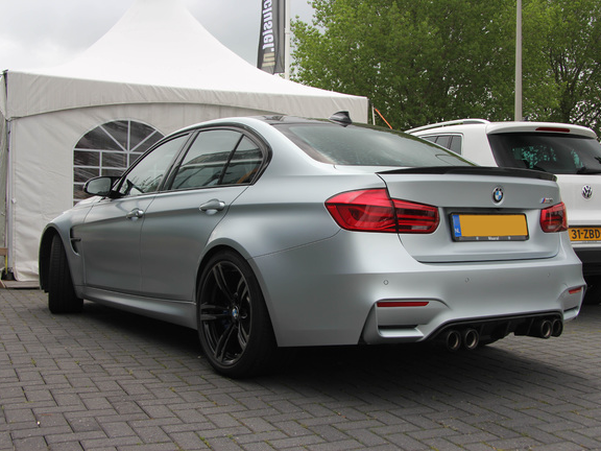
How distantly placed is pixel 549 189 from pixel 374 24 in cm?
2684

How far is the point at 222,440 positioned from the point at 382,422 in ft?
2.42

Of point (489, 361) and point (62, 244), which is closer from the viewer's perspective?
point (489, 361)

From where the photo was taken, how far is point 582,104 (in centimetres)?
3845

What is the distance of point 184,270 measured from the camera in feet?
14.4

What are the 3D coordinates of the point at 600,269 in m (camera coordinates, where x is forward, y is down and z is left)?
(6.37, 0.40, -2.68)

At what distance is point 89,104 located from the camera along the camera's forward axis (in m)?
10.2

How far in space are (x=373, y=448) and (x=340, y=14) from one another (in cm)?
3147

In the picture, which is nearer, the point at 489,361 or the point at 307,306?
the point at 307,306

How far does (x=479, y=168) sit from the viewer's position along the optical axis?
3669 mm

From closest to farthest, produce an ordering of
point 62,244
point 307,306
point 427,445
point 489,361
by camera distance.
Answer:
point 427,445 → point 307,306 → point 489,361 → point 62,244

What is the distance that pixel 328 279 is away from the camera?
339 centimetres

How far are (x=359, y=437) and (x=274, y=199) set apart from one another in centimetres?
133

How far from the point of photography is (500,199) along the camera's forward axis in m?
3.69

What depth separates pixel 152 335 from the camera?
5.44m

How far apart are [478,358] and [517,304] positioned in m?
1.17

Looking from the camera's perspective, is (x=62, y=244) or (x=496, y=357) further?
(x=62, y=244)

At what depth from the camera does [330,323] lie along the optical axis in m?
3.42

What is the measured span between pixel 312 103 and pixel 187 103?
201 cm

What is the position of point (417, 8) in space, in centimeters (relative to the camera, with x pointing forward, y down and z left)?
(2960, -896, -486)

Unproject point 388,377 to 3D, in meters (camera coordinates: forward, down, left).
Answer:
(4.07, 0.86, -0.50)

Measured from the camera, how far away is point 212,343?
13.6 ft

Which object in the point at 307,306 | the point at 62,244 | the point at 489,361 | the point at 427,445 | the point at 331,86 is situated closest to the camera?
the point at 427,445
